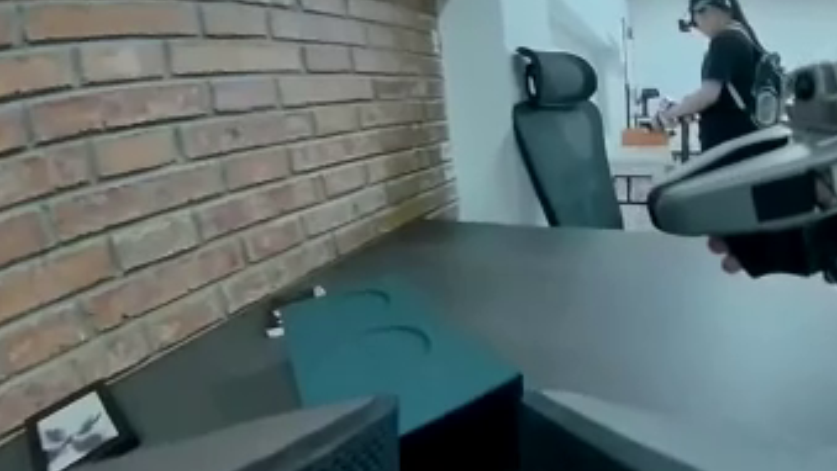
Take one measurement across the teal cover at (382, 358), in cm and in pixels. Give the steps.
Actual span ≈ 14.6 cm
Edge pixels: (298, 381), (470, 336)
Apparent span = sqrt((470 - 298)^2 + (381 - 336)^2) = 178 px
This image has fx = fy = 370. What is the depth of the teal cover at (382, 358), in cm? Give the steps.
Distance from the camera = focal length * actual span / apparent span = 370 * 14.6 / 178 = 30.3 cm
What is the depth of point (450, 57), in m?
0.960
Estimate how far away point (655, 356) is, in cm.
35.1
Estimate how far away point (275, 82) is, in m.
0.552
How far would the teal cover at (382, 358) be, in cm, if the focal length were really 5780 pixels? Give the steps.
Distance from the camera = focal length * actual span / apparent span = 5780 * 14.6 / 178 = 474.1 cm
